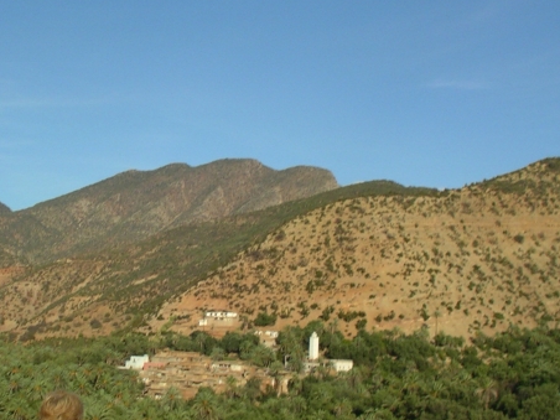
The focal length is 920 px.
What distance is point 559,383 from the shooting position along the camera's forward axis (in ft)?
177

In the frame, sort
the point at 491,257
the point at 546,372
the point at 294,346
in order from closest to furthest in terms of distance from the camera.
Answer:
1. the point at 546,372
2. the point at 294,346
3. the point at 491,257

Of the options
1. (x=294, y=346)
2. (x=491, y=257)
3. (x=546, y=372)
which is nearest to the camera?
(x=546, y=372)

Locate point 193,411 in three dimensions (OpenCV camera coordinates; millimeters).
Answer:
(-4484, 10546, 47387)

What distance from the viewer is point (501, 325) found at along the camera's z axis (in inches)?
2774

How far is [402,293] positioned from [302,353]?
39.2 ft

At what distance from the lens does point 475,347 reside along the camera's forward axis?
6669 centimetres

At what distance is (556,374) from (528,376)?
5.21ft

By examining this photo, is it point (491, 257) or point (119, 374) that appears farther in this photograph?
point (491, 257)

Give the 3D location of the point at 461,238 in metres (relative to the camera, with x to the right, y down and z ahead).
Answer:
(15.67, 2.51, 81.06)

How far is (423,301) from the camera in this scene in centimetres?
7194

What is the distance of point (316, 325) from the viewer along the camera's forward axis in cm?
7134

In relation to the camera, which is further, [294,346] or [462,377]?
[294,346]

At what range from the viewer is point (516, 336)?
6740cm

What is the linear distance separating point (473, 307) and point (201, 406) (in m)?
30.7

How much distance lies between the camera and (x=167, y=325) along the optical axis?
77581mm

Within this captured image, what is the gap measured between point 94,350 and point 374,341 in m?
20.3

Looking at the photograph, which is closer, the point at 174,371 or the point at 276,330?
the point at 174,371

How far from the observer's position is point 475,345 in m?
67.3

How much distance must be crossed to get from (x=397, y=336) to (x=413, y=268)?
33.8 feet

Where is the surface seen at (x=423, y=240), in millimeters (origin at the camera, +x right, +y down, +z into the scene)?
(12278, 2705, 80339)

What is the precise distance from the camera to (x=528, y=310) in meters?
72.7

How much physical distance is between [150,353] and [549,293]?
32.0 m
